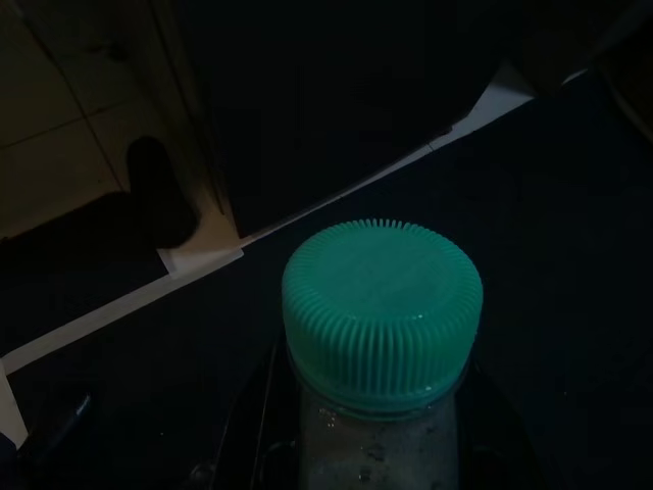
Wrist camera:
<question>is the green ribbed cap over 6 centimeters wide
Answer in JSON.</question>
<answer>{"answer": false}</answer>
